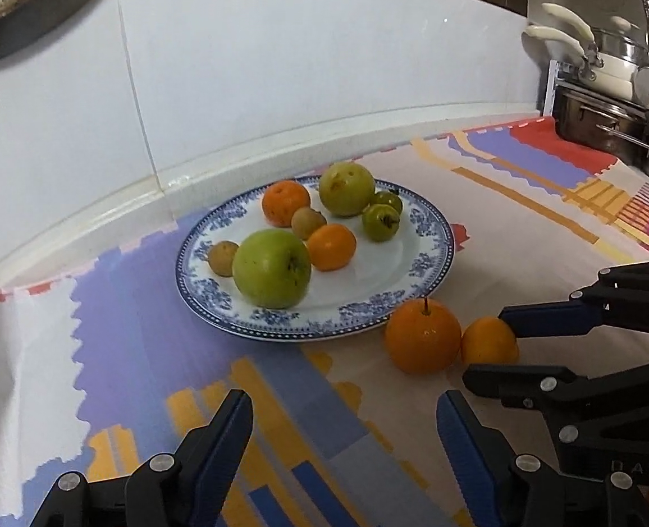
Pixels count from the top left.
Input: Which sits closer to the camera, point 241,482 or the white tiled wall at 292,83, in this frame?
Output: Point 241,482.
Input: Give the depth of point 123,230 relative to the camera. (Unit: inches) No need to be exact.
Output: 11 inches.
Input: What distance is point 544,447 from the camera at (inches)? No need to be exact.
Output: 5 inches.
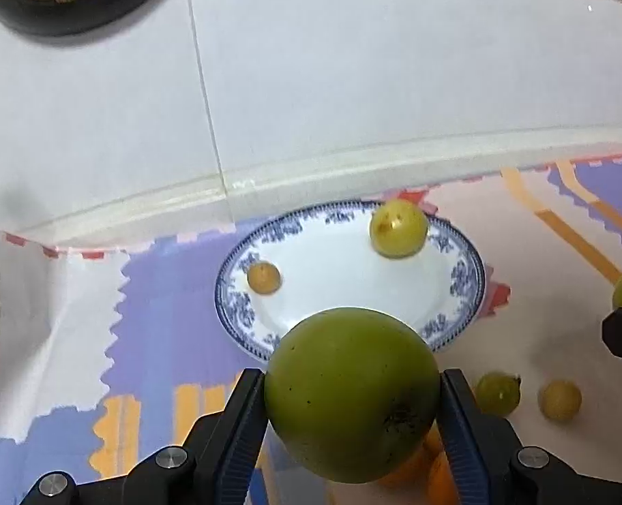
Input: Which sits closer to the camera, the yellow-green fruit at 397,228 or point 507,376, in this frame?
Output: Point 507,376.
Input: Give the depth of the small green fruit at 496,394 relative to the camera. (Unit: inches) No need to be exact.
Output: 8 inches.
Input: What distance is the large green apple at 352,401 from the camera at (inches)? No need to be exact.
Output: 4 inches.
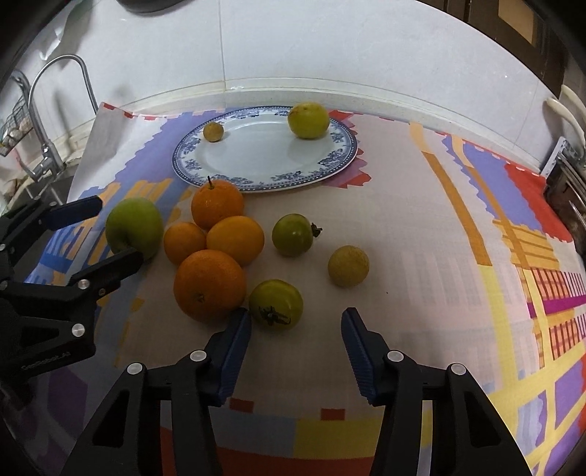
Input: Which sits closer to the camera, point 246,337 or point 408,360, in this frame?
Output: Point 408,360.
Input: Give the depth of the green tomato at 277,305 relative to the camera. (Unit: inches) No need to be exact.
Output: 4 inches.
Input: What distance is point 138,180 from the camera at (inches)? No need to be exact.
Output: 8 inches.
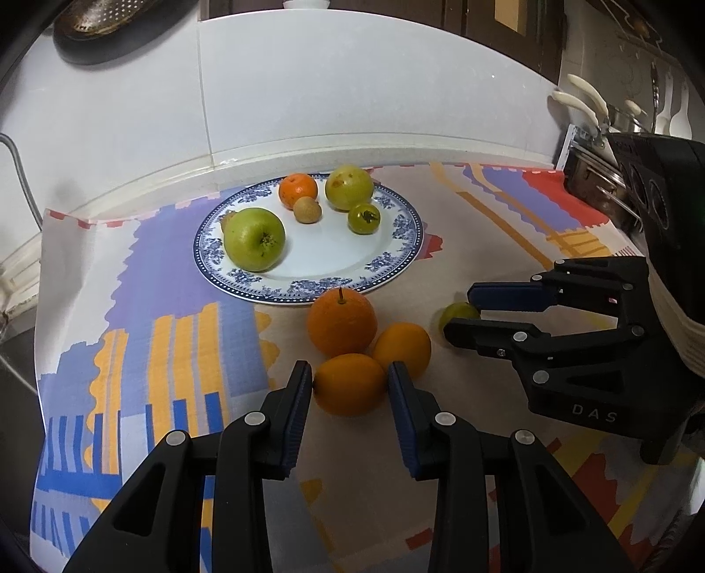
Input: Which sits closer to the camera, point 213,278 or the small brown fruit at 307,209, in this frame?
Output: Point 213,278.
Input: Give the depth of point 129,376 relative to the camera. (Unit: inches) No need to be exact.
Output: 5 inches.
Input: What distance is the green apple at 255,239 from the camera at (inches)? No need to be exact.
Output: 7 inches.
